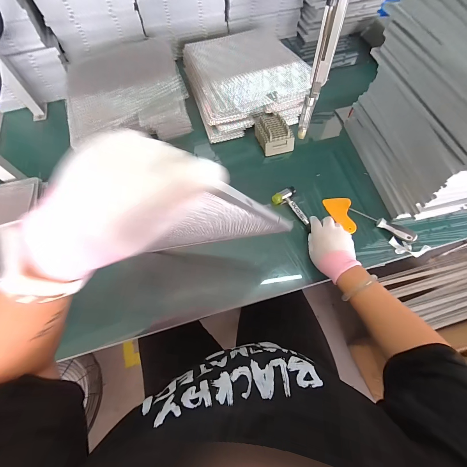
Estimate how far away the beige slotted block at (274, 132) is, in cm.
68.5
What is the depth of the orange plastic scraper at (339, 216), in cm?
60.2
